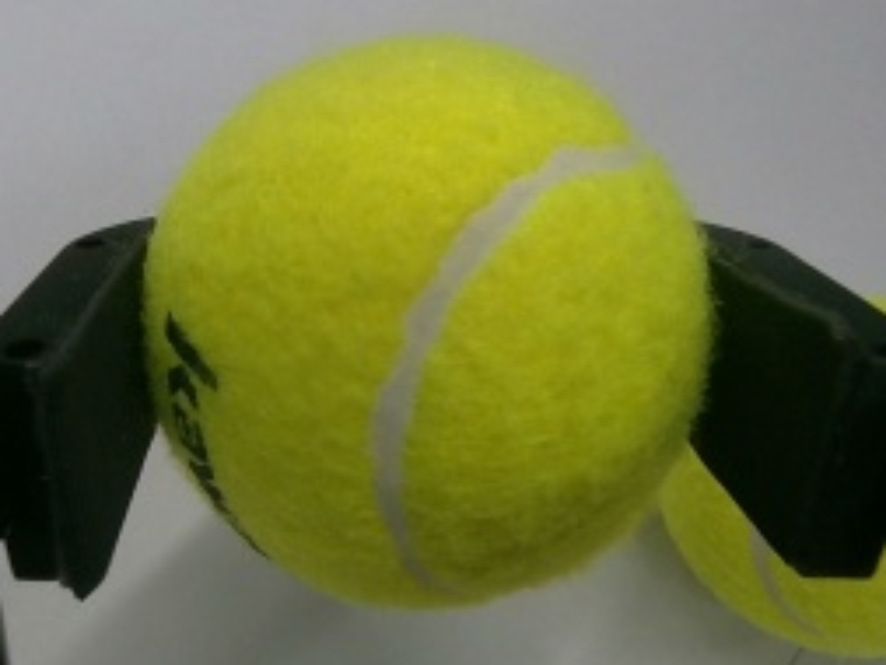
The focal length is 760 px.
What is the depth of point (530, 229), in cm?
7.4
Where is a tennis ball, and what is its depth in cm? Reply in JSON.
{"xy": [428, 302], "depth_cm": 7.3}
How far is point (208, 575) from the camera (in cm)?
14.9
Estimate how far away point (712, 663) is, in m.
0.155
